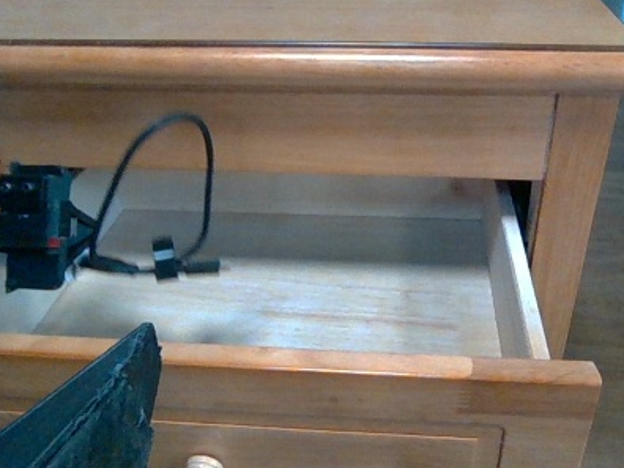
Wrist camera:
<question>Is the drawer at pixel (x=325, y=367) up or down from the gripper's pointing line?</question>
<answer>down</answer>
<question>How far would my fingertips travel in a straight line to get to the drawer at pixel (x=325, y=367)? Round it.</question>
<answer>18 cm</answer>
